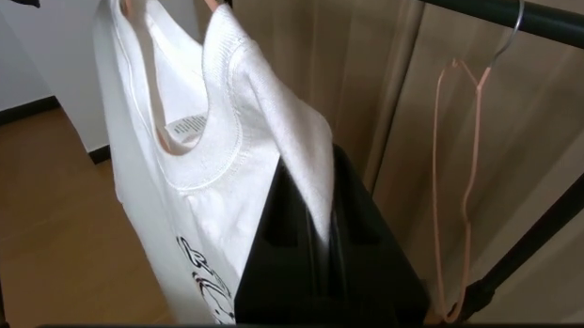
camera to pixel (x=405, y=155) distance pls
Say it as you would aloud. thirty-eight inches
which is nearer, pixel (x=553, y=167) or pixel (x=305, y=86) pixel (x=553, y=167)
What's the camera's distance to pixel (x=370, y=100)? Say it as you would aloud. thirty-six inches
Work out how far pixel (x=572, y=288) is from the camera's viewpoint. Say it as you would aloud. thirty inches
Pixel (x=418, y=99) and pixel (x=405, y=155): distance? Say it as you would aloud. eight inches
